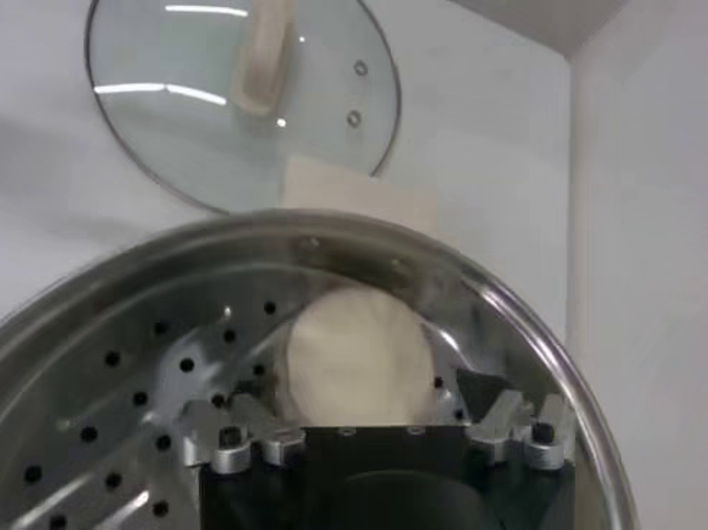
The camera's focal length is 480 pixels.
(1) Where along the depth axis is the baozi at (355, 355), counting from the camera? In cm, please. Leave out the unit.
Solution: 22.4
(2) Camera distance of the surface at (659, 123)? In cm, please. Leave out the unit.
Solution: 47.6
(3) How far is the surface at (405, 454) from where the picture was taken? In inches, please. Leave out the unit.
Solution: 5.8
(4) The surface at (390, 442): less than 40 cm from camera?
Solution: yes
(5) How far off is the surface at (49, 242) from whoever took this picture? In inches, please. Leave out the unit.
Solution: 14.0
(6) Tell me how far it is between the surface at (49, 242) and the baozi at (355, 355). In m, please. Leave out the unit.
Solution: 0.272
